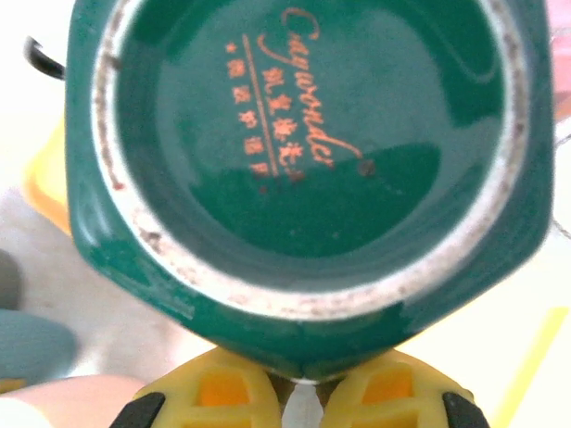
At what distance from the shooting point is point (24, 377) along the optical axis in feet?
0.697

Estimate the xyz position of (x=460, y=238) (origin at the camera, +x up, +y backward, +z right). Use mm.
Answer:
(-4, -57, 27)

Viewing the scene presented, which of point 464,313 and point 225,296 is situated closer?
point 225,296

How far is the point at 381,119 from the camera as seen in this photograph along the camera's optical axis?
0.060 m

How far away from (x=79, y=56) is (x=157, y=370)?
0.242m

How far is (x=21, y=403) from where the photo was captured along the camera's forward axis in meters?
0.161

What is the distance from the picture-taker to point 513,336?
0.212m

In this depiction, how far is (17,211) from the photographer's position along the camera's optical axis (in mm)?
307

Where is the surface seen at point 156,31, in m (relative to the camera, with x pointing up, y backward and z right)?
(0.032, -0.064, -0.023)

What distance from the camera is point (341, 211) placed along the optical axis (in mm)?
59

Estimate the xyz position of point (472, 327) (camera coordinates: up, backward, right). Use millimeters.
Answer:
(-69, -218, 113)

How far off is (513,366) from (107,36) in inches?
9.83

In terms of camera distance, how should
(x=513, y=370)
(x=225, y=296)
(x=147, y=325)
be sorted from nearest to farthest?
(x=225, y=296) < (x=513, y=370) < (x=147, y=325)

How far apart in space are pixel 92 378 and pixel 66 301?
9.2cm

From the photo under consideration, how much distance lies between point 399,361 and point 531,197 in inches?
1.53

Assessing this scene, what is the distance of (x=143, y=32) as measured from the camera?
6.4 cm

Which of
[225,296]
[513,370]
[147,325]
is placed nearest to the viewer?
[225,296]

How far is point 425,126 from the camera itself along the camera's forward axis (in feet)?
0.197

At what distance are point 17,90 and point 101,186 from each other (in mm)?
368

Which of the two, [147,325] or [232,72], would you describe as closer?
[232,72]

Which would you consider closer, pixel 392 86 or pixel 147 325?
pixel 392 86

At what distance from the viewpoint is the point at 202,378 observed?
6.9cm
